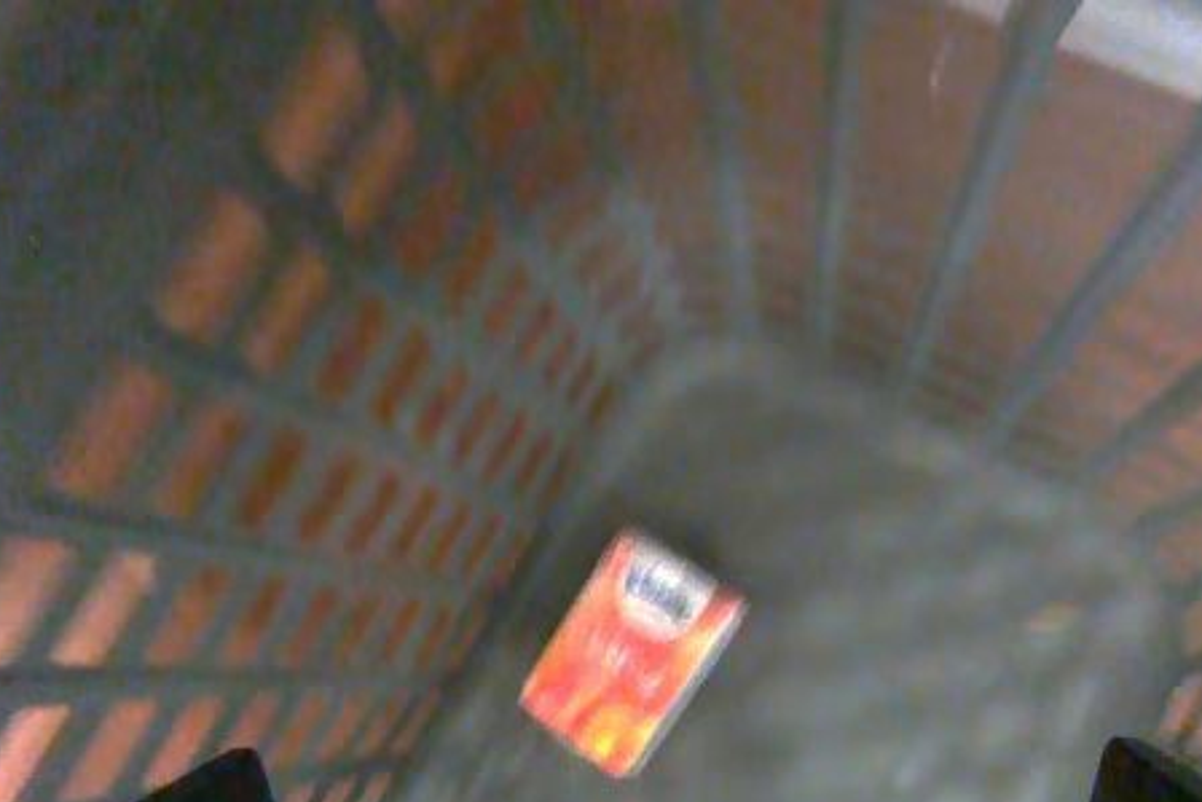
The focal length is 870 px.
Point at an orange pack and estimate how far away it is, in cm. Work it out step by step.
Pixel: (653, 618)
Edge pixels: (569, 748), (686, 565)
Apparent size = √((686 - 569)² + (748 - 565)²) = 217 px
True size ≈ 7.9 cm
Depth = focal length × true size / apparent size = 870 × 7.9 / 217 = 31.7 cm
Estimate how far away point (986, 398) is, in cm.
29.0
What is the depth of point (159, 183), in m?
0.148
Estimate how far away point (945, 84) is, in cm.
16.7
